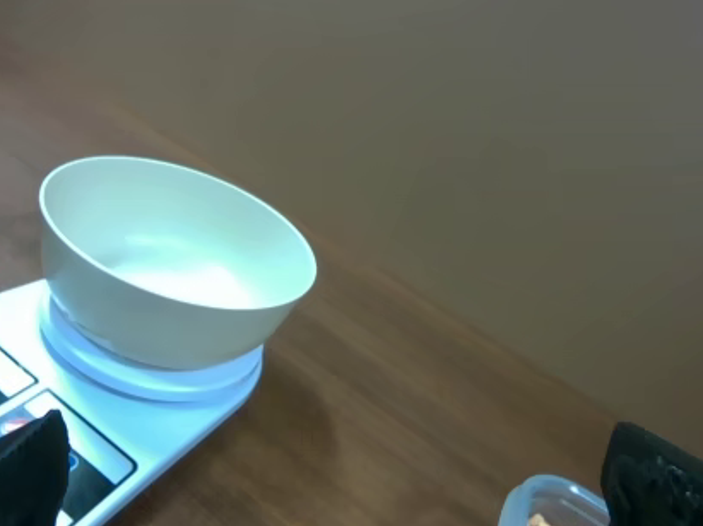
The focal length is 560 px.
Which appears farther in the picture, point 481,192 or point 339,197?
point 339,197

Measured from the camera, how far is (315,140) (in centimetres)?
65.3

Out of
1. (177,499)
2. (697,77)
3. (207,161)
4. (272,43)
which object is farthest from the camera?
(207,161)

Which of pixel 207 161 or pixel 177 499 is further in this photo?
pixel 207 161

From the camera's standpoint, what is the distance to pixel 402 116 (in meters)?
0.605

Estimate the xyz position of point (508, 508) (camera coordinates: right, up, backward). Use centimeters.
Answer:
(8.3, -13.0, -30.0)

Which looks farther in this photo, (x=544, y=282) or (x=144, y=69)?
(x=144, y=69)

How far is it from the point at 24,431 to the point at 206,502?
24.0cm

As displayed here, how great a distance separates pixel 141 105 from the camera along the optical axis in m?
0.738

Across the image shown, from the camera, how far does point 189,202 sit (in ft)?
1.313

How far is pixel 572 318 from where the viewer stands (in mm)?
594

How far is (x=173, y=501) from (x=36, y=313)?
5.47 inches

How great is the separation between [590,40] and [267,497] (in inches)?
18.93

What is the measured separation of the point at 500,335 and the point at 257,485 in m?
0.381

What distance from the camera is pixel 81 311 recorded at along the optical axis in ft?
0.931

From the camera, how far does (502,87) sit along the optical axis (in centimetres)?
55.8

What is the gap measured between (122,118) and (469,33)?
458 millimetres

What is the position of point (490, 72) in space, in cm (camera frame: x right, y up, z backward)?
(14.0, 19.4, -55.8)

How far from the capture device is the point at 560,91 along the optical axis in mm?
539

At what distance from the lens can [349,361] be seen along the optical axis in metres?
0.473

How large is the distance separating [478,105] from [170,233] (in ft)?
1.129

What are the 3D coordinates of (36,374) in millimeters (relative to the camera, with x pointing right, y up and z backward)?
(-168, -60, -292)

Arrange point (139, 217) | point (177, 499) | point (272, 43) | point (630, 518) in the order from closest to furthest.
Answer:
1. point (630, 518)
2. point (177, 499)
3. point (139, 217)
4. point (272, 43)
